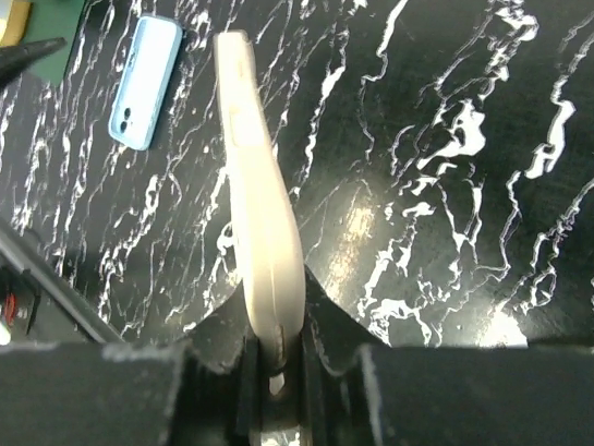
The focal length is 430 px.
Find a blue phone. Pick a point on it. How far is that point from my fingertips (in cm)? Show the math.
Where the fingertips would meet: at (280, 272), depth ≈ 14.9 cm
Blue phone: at (156, 43), depth ≈ 50.2 cm
Forward = object depth - fingertip depth = 50.2 - 14.9 = 35.3 cm
Right of the fingertips ≈ -15.1 cm
Down from the fingertips ≈ -22.4 cm
Total distance = √(forward² + right² + down²) = √(35.3² + (-15.1)² + (-22.4)²) = 44.5 cm
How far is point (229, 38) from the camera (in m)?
0.18
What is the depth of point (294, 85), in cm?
39.1
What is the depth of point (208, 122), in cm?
45.3
